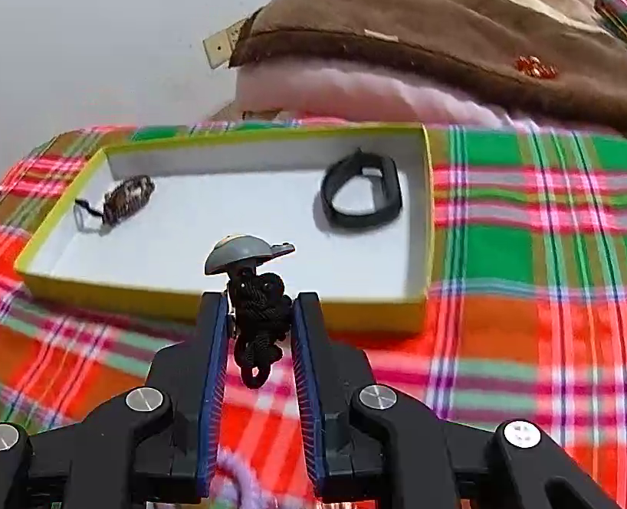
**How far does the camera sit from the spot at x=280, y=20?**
roughly 21.2 inches

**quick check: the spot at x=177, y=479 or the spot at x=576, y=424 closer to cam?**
the spot at x=177, y=479

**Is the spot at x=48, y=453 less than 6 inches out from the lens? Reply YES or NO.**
YES

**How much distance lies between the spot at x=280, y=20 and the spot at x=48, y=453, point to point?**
roughly 22.5 inches

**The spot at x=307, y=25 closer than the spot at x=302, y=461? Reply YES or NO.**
NO

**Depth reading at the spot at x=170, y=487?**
roughly 2.7 inches

